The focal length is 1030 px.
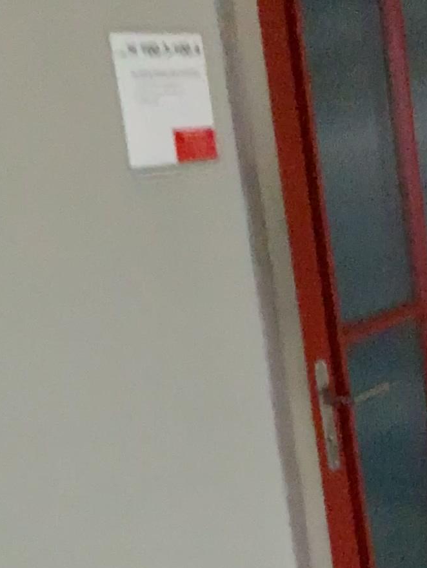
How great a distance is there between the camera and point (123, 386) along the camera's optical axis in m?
1.58

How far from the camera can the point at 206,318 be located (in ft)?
5.66

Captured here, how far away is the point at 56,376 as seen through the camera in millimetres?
1477

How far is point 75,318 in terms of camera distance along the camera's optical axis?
151 cm

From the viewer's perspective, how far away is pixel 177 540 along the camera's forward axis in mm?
1650

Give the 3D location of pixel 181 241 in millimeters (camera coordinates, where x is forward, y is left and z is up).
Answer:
(1680, 51, 69)

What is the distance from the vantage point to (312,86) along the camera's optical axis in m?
2.04

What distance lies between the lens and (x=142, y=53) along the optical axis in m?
1.63

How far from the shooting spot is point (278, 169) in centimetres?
189

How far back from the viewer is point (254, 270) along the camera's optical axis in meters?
1.81
